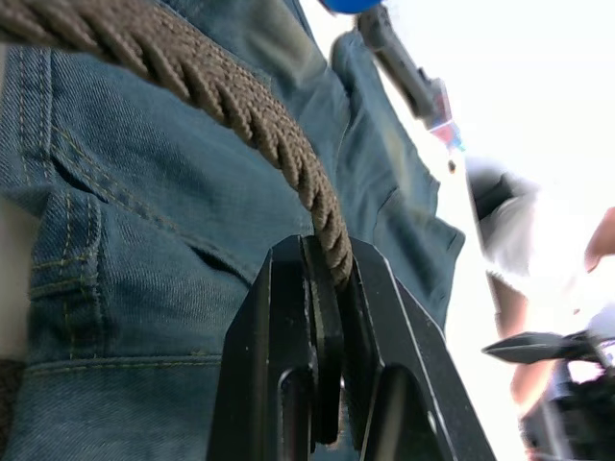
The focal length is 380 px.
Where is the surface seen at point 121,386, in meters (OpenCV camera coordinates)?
(-0.068, 0.058, 0.138)

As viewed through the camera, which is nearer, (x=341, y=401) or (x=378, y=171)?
(x=341, y=401)

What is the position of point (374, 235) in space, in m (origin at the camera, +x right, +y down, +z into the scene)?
(0.067, 0.007, 0.373)

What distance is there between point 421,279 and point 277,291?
0.374m

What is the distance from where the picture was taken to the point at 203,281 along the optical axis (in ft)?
0.574

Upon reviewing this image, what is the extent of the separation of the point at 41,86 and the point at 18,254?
2.82 inches

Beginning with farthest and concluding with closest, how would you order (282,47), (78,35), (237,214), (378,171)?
(378,171)
(282,47)
(237,214)
(78,35)

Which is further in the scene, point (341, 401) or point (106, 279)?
point (106, 279)

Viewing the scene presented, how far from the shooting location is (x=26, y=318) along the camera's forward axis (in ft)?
0.437

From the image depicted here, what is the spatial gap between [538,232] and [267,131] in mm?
1016

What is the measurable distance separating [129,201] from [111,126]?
3.6 centimetres

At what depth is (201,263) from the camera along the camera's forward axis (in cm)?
18.3

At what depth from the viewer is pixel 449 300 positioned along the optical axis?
449 millimetres

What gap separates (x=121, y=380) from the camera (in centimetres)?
13.9

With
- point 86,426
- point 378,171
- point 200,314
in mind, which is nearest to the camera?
point 86,426

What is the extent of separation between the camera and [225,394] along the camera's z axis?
5.6cm

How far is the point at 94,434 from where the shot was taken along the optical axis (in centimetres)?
12.8

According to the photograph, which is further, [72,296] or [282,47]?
[282,47]

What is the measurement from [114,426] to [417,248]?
1.110 feet

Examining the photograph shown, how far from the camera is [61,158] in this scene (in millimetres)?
154

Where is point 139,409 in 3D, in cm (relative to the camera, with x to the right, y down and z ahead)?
(-6.2, 6.8, 14.0)

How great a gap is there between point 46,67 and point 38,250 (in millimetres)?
79

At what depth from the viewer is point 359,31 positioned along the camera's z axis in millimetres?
530
